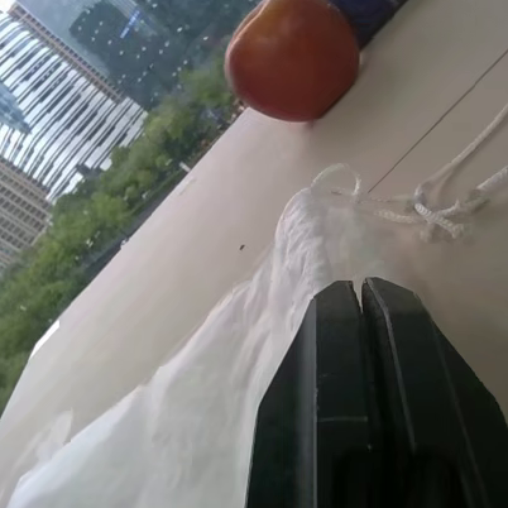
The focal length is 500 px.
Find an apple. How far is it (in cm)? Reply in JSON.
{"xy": [292, 52], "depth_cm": 30.6}
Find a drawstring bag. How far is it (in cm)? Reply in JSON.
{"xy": [145, 487], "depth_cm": 17.7}
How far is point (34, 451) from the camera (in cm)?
34.8
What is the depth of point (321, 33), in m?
0.306
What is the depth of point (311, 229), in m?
0.168
